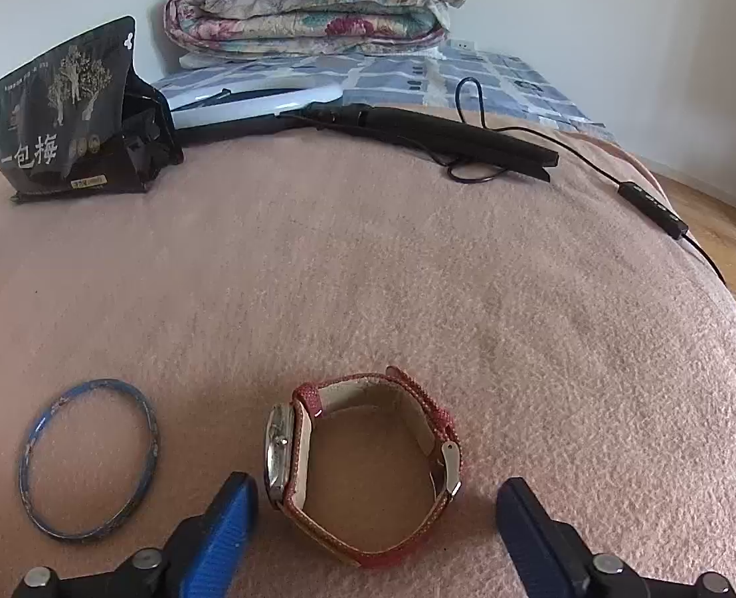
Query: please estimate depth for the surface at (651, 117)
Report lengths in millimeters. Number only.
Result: 1203
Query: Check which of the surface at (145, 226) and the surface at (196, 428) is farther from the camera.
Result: surface at (145, 226)
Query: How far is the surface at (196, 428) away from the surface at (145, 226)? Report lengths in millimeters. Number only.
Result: 171
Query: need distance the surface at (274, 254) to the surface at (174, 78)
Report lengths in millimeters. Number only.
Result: 966
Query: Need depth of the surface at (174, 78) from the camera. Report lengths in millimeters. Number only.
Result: 859
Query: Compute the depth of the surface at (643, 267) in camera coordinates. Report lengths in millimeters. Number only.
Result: 216
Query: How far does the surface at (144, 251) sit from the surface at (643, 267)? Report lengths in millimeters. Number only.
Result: 305
